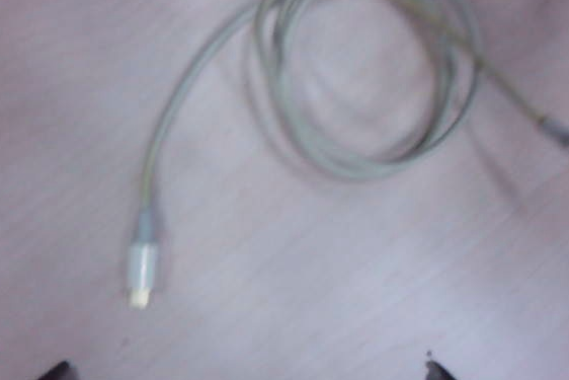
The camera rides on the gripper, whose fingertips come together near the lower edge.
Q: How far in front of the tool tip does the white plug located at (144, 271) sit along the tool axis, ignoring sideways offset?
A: 0.071 m
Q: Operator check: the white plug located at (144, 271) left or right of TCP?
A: left
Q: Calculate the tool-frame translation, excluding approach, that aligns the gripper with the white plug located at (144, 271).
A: left: 0.047 m, down: 0.031 m
